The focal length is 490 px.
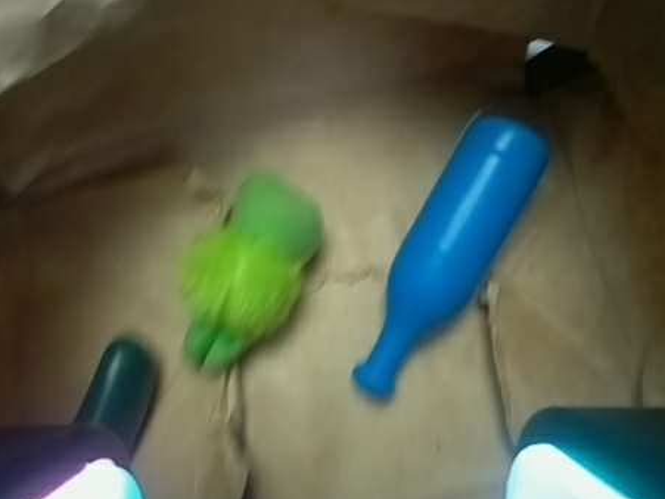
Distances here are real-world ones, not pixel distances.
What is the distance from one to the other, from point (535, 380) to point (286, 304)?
10.3 cm

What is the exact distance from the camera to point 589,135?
0.21 meters

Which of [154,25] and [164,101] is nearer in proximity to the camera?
[154,25]

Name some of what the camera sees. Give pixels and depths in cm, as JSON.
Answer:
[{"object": "fuzzy yellow-green plush toy", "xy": [244, 275], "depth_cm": 17.0}, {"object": "bright blue smooth plastic bottle", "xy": [454, 251], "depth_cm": 17.8}]

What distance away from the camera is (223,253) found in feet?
0.57

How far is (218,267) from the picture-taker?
171 millimetres

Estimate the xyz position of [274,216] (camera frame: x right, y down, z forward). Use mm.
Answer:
(-21, -12, 182)

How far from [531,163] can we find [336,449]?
13.1cm

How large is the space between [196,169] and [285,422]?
11.4 centimetres

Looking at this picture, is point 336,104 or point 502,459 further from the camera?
point 336,104

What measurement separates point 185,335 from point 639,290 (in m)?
0.18

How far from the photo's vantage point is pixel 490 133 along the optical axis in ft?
0.60

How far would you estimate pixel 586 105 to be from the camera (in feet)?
0.68

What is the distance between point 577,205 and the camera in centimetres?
21.4

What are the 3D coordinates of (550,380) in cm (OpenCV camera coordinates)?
(8.7, 5.1, 19.2)

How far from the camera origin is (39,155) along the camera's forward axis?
18.9 cm

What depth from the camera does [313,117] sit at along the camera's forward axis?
225mm
